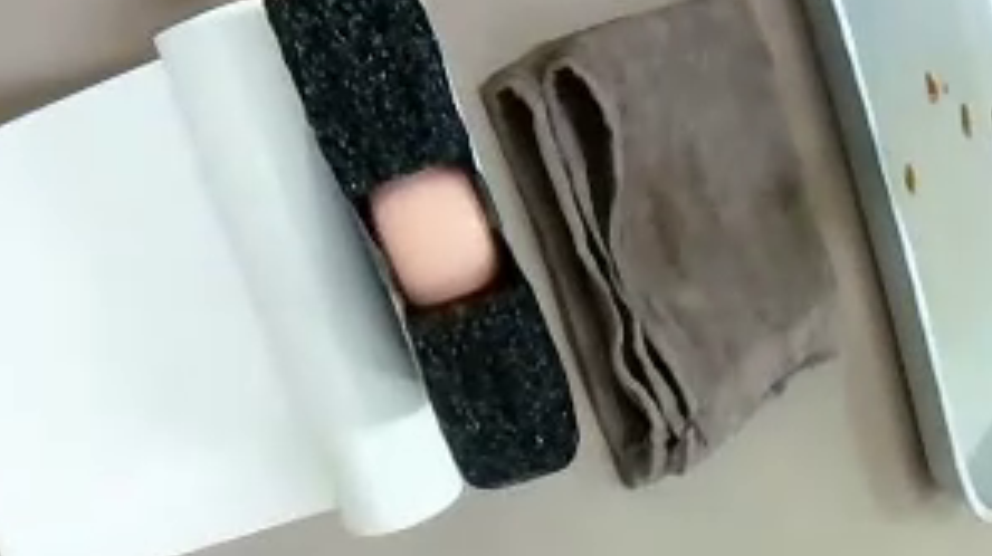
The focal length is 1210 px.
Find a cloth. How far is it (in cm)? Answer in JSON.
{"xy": [641, 135], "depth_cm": 43.6}
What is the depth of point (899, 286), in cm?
58.2
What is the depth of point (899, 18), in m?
0.636
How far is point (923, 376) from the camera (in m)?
0.590
